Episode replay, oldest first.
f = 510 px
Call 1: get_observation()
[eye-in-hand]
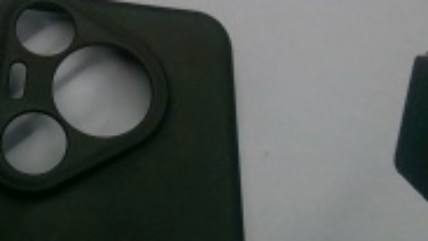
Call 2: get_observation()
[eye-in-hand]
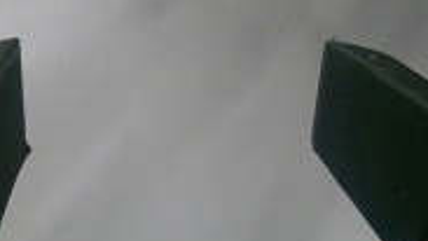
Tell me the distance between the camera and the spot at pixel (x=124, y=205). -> roughly 187mm
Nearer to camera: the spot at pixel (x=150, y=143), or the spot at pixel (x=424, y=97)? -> the spot at pixel (x=424, y=97)
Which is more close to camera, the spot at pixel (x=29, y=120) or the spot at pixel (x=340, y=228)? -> the spot at pixel (x=29, y=120)
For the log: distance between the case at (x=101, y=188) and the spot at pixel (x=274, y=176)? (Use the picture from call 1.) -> roughly 57mm
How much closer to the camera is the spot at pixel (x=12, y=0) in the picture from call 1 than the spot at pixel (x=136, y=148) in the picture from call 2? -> 52mm
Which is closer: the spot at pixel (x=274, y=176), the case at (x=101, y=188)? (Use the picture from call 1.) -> the case at (x=101, y=188)
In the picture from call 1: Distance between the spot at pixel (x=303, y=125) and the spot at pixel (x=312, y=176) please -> roughly 17mm
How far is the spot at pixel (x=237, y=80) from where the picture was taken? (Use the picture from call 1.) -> roughly 176mm
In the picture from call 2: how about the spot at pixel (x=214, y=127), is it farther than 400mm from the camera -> no
